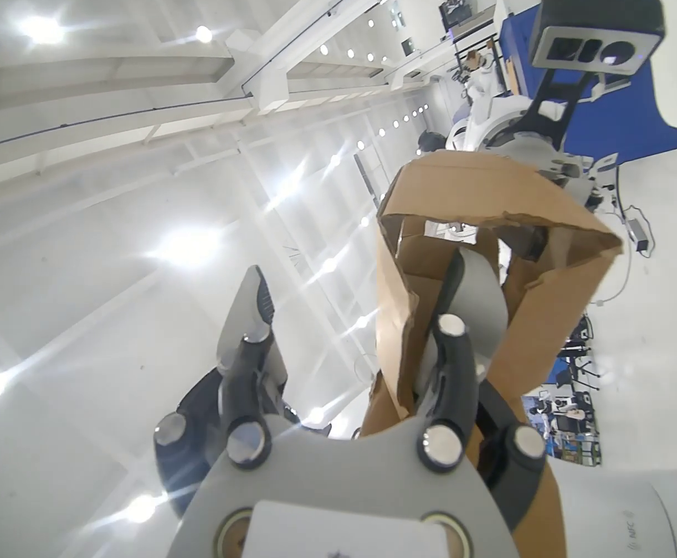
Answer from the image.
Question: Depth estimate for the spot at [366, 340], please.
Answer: About 510.9 centimetres

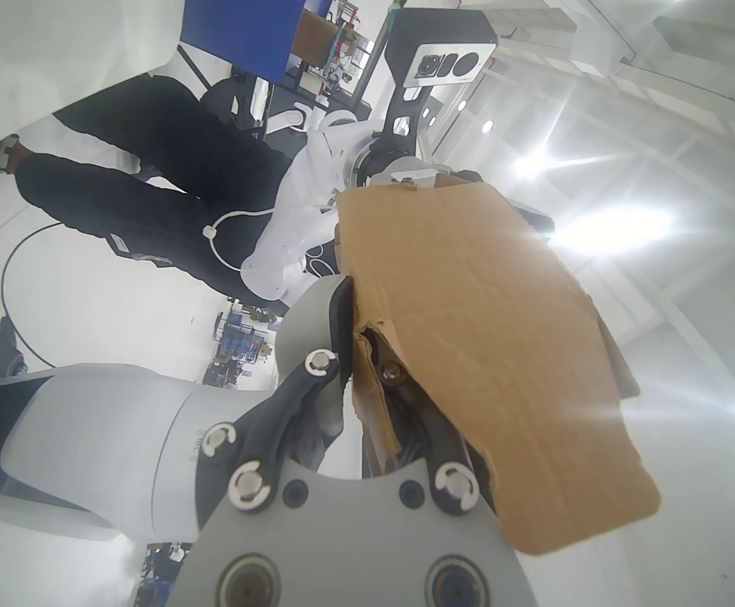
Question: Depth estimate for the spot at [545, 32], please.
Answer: About 472.7 centimetres

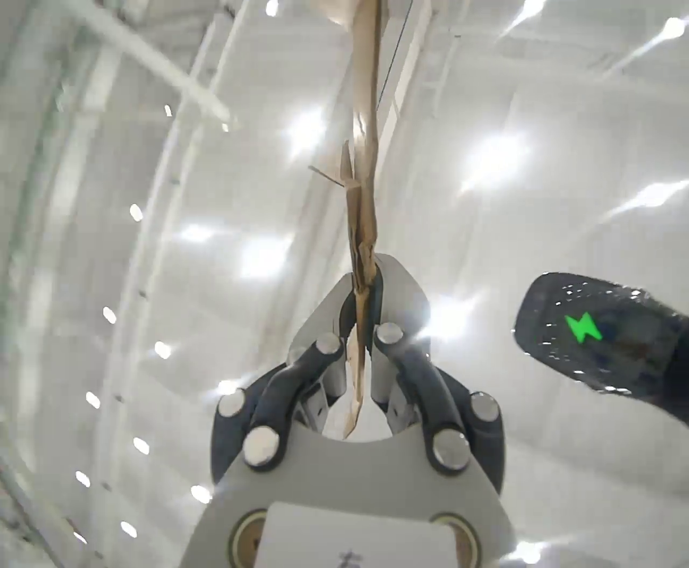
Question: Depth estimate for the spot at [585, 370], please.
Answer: About 35.4 centimetres

